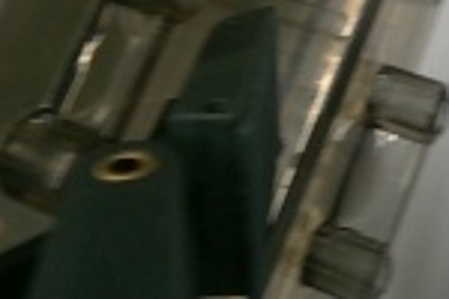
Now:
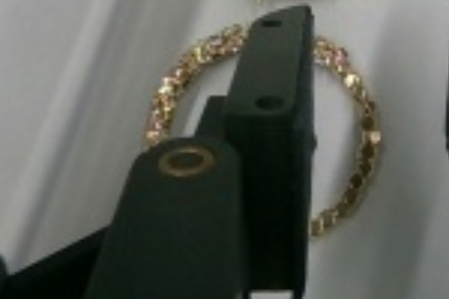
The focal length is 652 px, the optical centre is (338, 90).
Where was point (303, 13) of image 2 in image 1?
on the gripper
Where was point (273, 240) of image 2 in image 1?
on the gripper
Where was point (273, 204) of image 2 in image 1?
on the gripper
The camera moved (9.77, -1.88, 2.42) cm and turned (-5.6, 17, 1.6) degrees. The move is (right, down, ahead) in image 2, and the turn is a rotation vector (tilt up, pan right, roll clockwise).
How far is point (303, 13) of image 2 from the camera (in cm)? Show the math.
In image 1: it moves with the camera, so can't triangulate
Depth ≈ 10.4 cm
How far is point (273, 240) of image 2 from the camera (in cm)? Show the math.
In image 1: it moves with the camera, so can't triangulate
Depth ≈ 8.2 cm
